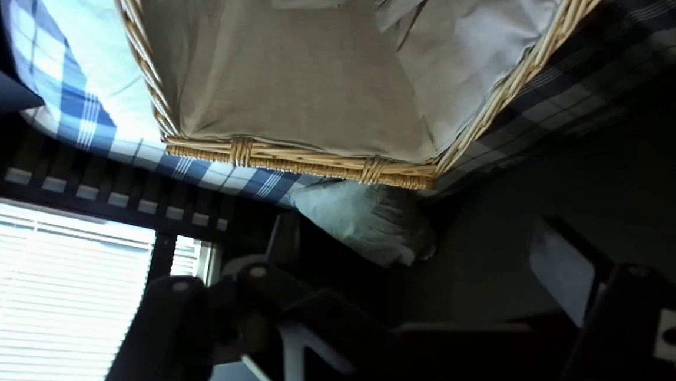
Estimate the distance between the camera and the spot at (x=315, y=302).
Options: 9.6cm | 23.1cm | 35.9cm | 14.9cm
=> 9.6cm
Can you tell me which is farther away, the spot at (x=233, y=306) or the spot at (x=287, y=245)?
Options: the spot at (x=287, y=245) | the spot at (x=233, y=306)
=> the spot at (x=287, y=245)
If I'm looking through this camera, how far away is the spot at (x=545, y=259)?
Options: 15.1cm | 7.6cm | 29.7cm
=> 15.1cm
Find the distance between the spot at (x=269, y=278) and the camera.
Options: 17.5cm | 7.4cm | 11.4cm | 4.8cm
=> 11.4cm
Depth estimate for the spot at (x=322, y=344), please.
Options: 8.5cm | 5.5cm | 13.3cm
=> 8.5cm
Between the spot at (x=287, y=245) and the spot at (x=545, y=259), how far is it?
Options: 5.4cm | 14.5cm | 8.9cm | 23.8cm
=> 8.9cm
